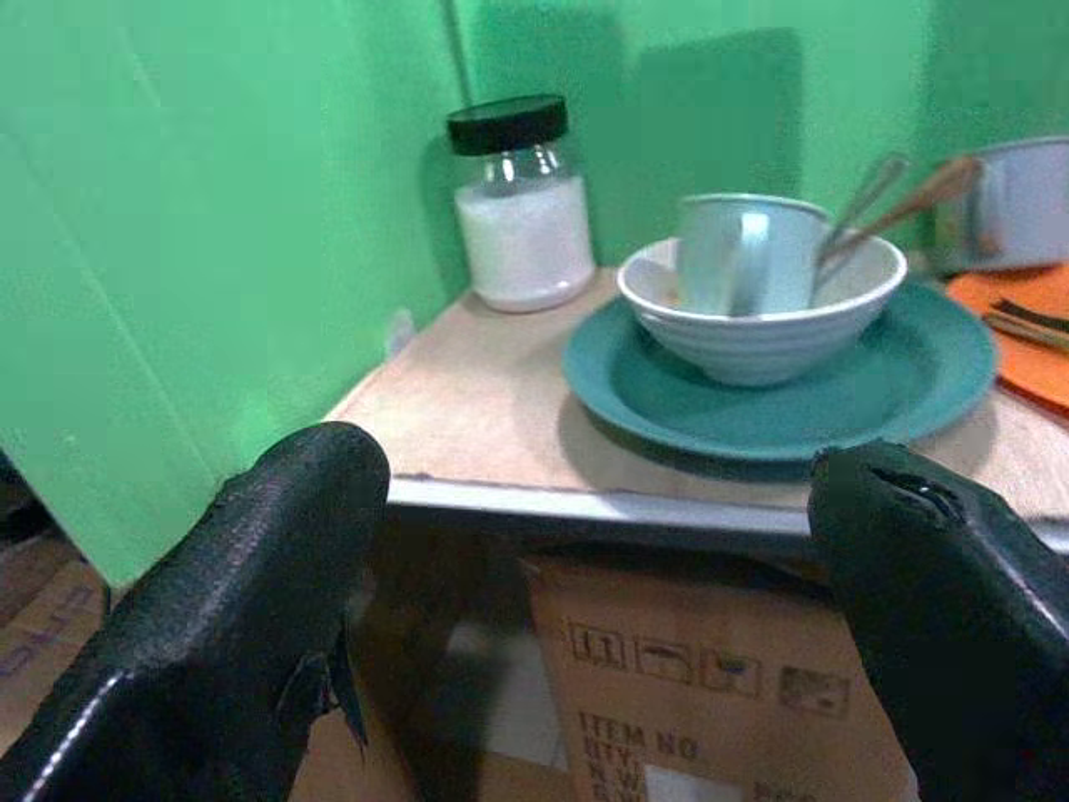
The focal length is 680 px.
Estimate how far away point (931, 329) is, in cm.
37.5
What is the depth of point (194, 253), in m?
0.351
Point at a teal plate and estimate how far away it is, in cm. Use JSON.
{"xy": [775, 398], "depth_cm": 37.4}
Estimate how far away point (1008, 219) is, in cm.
41.4
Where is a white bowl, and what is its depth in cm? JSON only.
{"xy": [762, 324], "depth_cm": 32.2}
